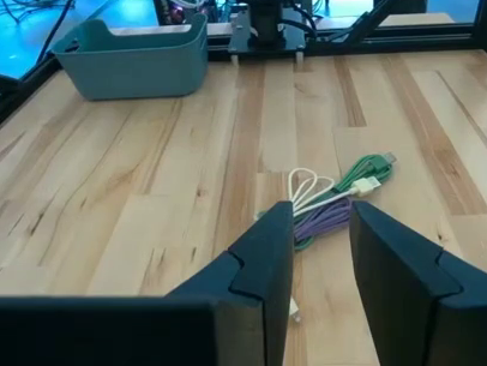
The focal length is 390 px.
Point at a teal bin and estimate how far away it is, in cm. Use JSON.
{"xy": [137, 65], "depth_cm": 54.1}
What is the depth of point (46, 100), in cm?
59.3
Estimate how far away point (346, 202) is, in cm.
37.3
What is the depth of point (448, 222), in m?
0.359
